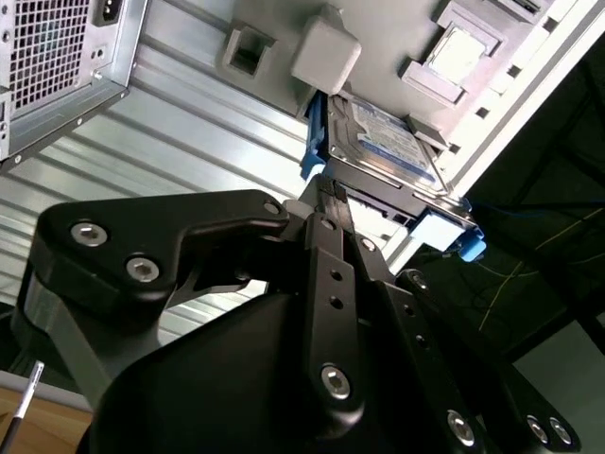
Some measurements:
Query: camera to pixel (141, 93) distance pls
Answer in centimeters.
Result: Maybe 34.2 centimeters.
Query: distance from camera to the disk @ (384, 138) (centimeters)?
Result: Around 26.4 centimeters.
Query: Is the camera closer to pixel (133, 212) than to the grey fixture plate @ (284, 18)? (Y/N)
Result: Y
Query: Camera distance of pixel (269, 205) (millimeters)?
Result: About 121 millimeters from the camera.
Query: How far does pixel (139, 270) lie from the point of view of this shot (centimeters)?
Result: Roughly 7.1 centimeters.
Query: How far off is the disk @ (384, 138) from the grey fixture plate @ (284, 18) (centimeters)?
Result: Roughly 13.2 centimeters in a straight line.
